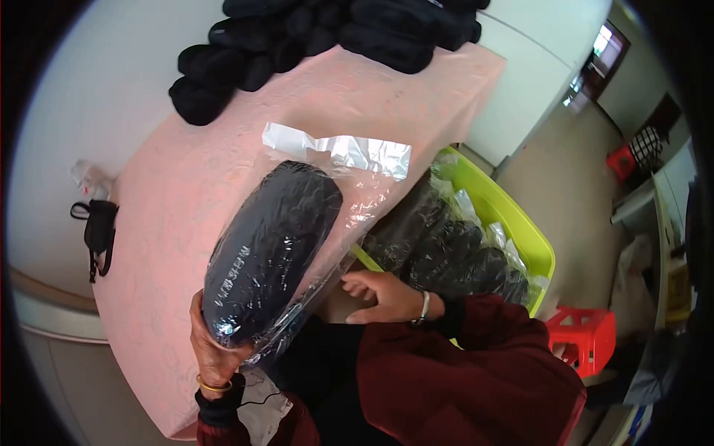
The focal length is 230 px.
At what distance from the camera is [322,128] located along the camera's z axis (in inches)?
18.22

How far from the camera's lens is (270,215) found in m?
0.270

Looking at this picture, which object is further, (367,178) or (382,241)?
(382,241)

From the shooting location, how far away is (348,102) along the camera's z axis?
485 mm

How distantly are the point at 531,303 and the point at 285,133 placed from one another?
878 millimetres

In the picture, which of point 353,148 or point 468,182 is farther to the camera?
point 468,182

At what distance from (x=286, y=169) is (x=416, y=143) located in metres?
0.312

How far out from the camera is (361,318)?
31.0 cm

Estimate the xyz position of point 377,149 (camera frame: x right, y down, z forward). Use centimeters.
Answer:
(3.2, -12.6, 32.6)

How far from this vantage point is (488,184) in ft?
2.514

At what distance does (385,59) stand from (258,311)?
68.6cm

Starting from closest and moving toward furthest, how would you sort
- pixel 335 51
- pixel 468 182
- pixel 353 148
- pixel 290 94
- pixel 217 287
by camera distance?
pixel 217 287 < pixel 353 148 < pixel 290 94 < pixel 335 51 < pixel 468 182

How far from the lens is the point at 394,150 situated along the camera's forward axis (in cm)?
32.0

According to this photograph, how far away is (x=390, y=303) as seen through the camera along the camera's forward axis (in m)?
0.319

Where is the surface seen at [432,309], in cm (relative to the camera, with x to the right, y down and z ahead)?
(11.4, 11.2, 31.2)

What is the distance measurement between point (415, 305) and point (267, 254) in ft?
0.707

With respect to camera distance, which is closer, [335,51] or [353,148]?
[353,148]

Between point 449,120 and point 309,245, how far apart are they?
464mm

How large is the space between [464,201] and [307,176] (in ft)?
2.104

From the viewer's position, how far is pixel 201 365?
0.235 meters

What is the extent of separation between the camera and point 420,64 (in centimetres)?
49.9

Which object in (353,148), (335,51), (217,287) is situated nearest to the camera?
(217,287)

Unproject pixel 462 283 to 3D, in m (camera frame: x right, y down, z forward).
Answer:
(0.335, 0.156, 0.652)
